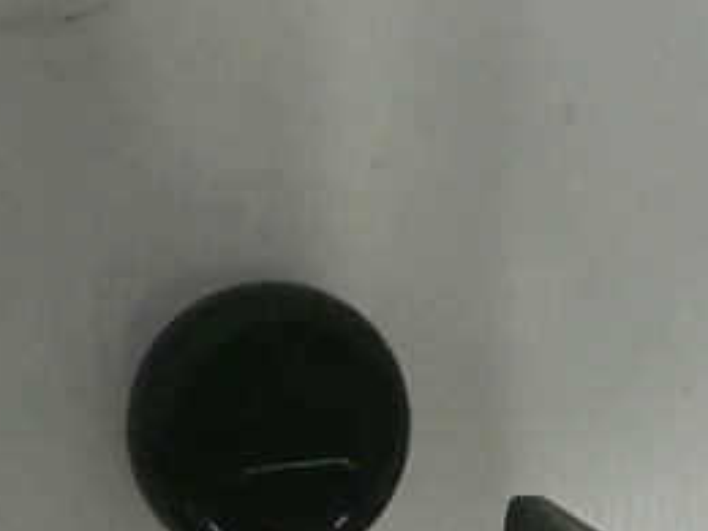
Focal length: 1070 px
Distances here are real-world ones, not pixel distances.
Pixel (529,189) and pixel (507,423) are 46 millimetres apart.
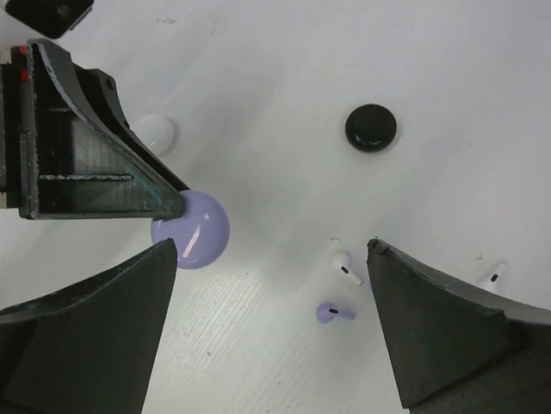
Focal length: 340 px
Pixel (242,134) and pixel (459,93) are 225 millimetres apart.
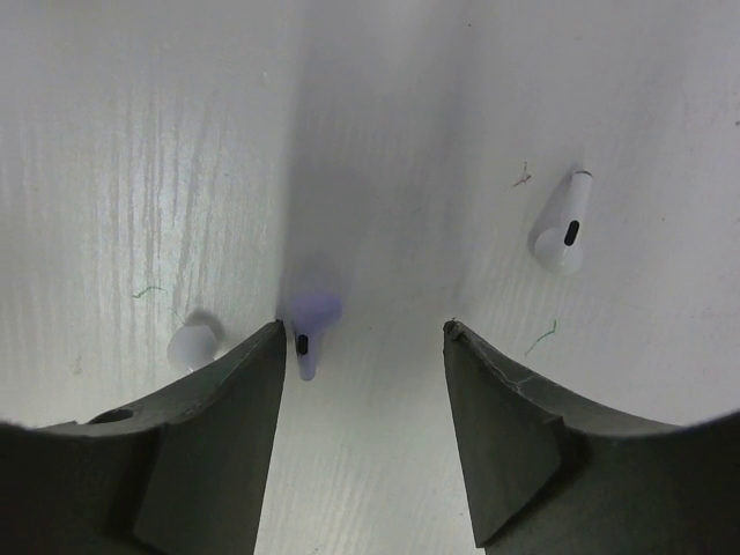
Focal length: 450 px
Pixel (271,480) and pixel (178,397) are 104 millimetres apart.
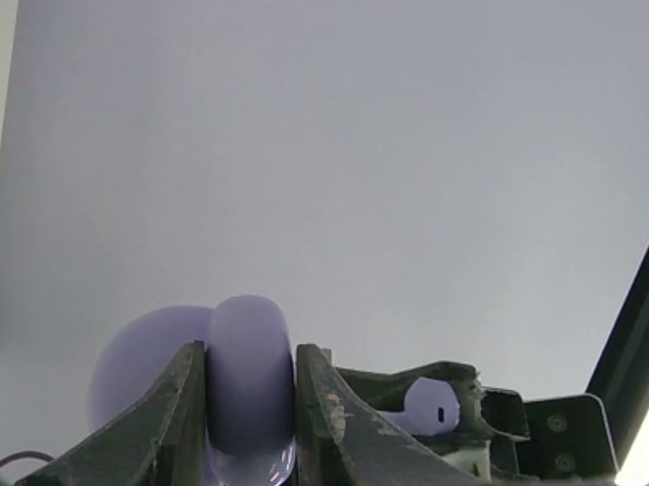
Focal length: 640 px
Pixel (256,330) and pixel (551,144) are 838 millimetres apart.
